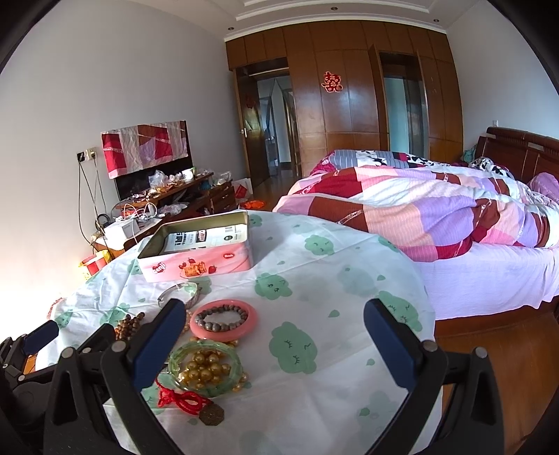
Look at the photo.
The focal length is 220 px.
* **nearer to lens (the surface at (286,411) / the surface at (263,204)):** the surface at (286,411)
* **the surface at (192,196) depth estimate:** 1.79 m
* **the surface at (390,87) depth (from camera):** 2.54 m
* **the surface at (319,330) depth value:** 0.21 m
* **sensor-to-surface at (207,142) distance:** 2.33 m
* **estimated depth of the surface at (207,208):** 1.89 m
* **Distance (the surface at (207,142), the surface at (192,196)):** 0.95 m
